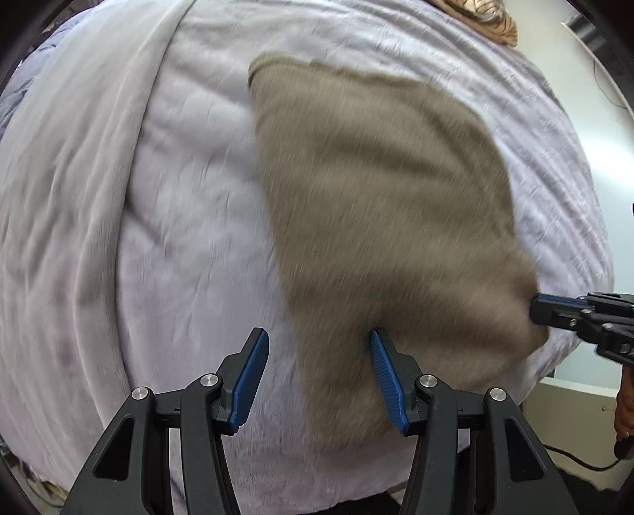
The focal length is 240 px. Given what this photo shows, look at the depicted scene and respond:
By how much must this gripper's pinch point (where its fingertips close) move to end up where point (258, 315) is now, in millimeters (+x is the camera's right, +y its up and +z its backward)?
(-37, 7, -20)

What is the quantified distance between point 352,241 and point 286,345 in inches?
2.98

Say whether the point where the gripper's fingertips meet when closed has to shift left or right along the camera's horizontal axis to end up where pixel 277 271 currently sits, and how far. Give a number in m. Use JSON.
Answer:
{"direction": "left", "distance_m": 0.026}

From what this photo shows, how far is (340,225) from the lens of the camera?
4.84 inches

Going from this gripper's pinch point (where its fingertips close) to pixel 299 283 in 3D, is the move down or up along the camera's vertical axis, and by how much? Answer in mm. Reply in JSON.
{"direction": "up", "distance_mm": 29}

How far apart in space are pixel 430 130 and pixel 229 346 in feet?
0.719

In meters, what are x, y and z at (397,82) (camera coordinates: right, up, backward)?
(0.074, 0.174, -0.168)

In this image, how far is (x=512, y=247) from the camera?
6.34 inches

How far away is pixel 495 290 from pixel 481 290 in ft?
0.065

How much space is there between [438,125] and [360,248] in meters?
0.140

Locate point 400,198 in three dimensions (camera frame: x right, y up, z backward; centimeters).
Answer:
(5.0, 4.4, -13.8)

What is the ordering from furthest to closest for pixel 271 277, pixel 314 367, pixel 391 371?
pixel 271 277, pixel 314 367, pixel 391 371

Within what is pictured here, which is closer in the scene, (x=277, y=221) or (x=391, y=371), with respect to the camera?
(x=391, y=371)

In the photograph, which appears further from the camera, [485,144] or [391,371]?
[485,144]

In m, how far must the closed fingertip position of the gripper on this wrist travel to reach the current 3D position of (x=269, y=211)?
0.073

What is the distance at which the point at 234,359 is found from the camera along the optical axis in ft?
0.296

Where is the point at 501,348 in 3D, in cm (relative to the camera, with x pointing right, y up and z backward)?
(13.7, -5.7, -13.8)

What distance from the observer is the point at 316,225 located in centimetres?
12.1

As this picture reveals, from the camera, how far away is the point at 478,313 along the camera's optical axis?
134 millimetres

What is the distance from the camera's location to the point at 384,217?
131 millimetres

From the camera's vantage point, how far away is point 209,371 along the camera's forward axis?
0.138 meters

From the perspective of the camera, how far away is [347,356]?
12.1cm

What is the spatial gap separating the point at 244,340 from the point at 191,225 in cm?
9.0

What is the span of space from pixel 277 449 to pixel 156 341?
11.0 cm

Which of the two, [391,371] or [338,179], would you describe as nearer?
[391,371]

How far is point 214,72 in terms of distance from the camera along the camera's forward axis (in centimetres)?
18.1

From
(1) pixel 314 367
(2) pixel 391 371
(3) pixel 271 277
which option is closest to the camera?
(2) pixel 391 371
